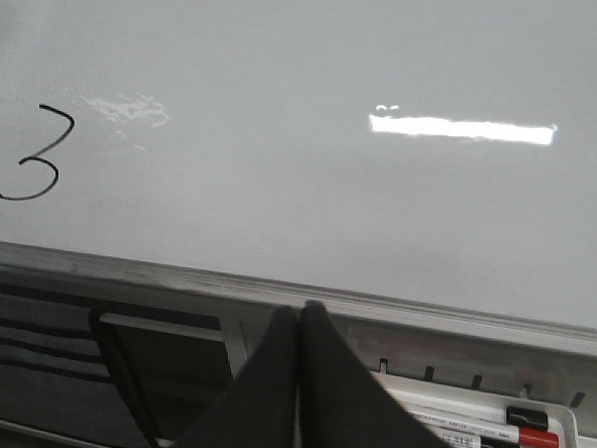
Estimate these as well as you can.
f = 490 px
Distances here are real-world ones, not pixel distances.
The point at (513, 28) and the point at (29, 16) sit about 14 inches from each other.
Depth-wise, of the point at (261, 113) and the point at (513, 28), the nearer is the point at (513, 28).
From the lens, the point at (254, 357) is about 4 inches away.
